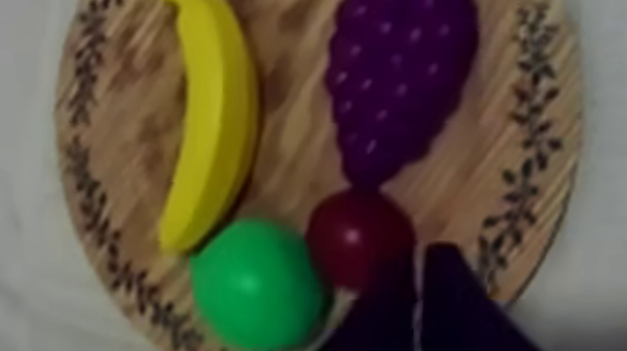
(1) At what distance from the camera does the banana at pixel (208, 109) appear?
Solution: 14.9 in
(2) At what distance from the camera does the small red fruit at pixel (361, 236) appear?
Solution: 13.2 in
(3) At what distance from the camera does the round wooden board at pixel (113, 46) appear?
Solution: 17.4 in
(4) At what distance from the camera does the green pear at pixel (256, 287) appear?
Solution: 13.5 in
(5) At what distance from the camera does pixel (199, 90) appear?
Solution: 15.0 in
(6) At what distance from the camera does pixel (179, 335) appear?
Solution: 16.6 in
